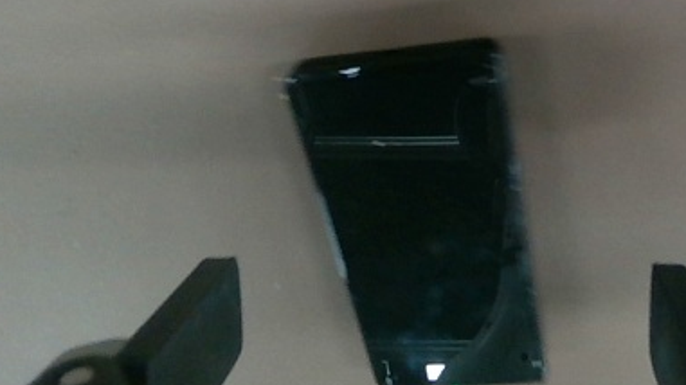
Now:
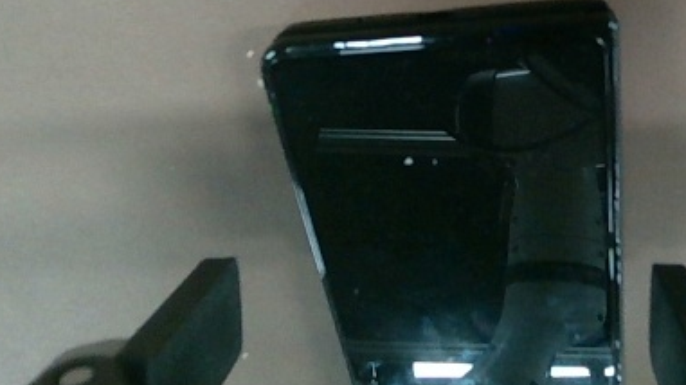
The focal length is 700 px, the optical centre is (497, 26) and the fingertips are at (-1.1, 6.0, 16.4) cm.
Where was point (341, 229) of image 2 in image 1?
[355, 220]
